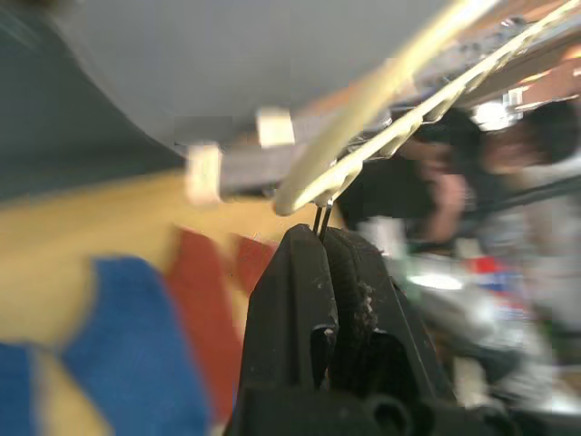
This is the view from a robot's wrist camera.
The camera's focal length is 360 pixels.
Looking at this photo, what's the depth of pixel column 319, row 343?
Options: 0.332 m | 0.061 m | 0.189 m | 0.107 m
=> 0.061 m
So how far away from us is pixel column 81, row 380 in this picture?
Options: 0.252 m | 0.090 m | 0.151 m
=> 0.252 m
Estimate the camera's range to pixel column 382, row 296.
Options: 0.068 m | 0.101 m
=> 0.068 m
